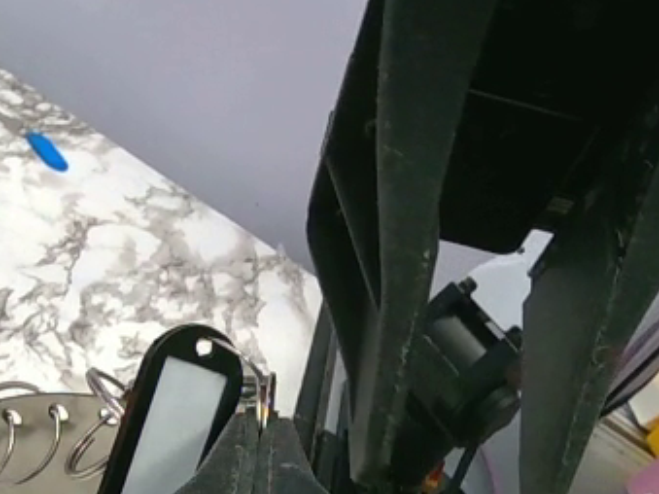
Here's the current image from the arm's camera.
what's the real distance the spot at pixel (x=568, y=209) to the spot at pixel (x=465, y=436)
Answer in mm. Close to 308 millimetres.
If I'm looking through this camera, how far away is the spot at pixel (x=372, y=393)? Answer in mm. Looks like 158 millimetres.
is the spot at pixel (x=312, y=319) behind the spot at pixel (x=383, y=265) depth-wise yes
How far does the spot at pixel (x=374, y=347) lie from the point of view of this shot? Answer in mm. Somewhere near 161 millimetres.
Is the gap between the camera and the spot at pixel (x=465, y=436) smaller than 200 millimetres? no
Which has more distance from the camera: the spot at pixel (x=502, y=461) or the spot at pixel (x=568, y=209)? The farther one is the spot at pixel (x=502, y=461).
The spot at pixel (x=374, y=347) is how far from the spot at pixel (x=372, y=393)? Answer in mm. It comes to 10 millimetres.
